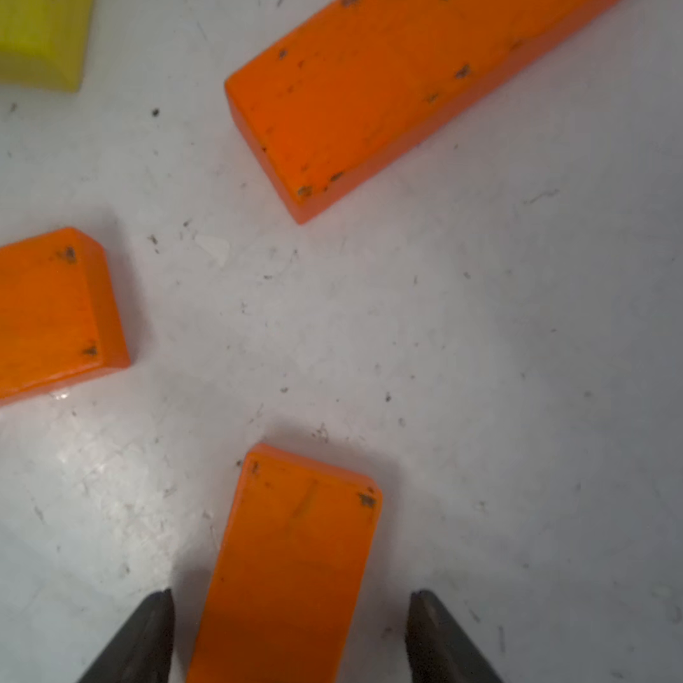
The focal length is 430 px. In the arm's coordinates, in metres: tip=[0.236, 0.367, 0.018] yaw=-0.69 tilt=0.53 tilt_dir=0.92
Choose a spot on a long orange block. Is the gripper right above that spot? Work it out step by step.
Long orange block: at (2, 325)
Where the gripper would land: (290, 615)
Offset right in the picture ≈ -0.057 m
Offset up in the picture ≈ 0.058 m
Picture right, in the arm's axes = (cos(yaw), sin(yaw)) = (cos(-0.69), sin(-0.69)) = (0.771, -0.637)
Picture up, in the arm's axes = (-sin(yaw), cos(yaw)) = (0.637, 0.771)
Move = offset right · picture right + offset up · picture up = -0.057 · (0.771, -0.637) + 0.058 · (0.637, 0.771) = (-0.007, 0.081) m
Target = tip + move = (0.236, 0.367) + (-0.007, 0.081) = (0.229, 0.448) m
Length of the move = √((-0.007)² + 0.081²) = 0.081 m
Lined up (within 0.02 m)? 0.081 ≥ 0.02, so no
